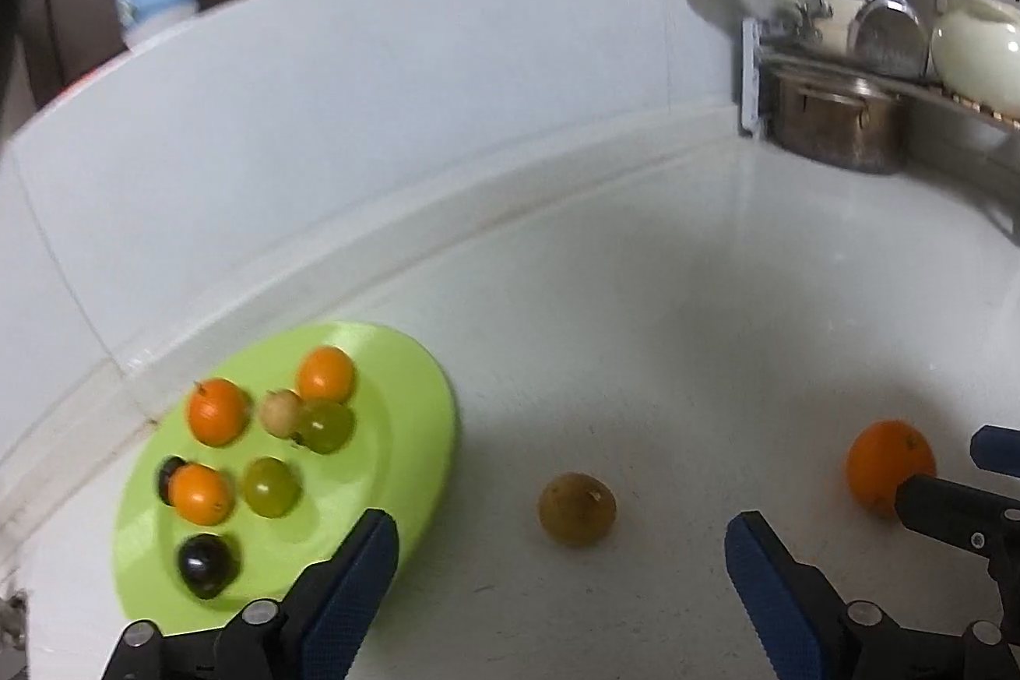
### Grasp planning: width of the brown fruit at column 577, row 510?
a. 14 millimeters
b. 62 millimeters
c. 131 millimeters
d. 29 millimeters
d

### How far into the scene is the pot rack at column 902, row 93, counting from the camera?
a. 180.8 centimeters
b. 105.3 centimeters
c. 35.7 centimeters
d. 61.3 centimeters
c

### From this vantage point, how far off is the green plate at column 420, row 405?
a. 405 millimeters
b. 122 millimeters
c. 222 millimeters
c

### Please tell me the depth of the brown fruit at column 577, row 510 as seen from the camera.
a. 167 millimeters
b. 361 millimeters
a

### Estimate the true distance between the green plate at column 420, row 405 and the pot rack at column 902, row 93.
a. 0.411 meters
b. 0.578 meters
b

